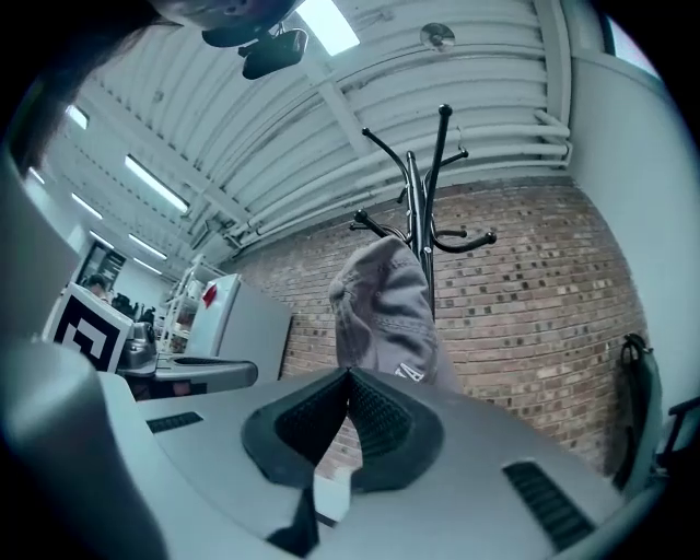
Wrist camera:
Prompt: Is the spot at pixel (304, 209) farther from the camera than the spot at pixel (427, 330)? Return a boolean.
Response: true

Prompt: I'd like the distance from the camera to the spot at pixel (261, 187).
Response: 1.77m

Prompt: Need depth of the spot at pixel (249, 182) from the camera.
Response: 1.68m

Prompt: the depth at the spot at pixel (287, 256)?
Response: 1.79m

